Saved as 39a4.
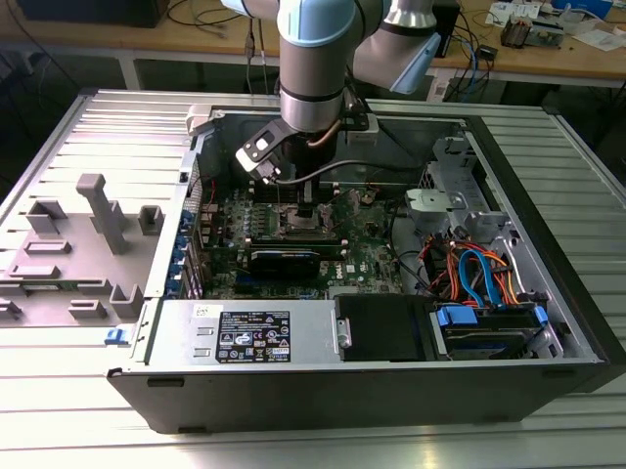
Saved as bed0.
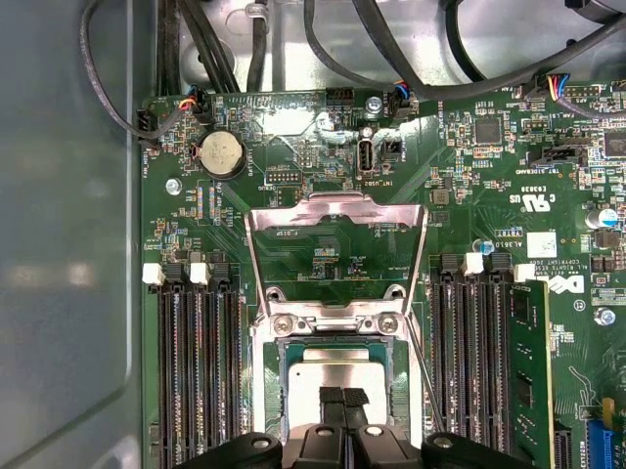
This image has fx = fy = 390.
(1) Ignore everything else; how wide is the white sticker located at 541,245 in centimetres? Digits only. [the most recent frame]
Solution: 1.3
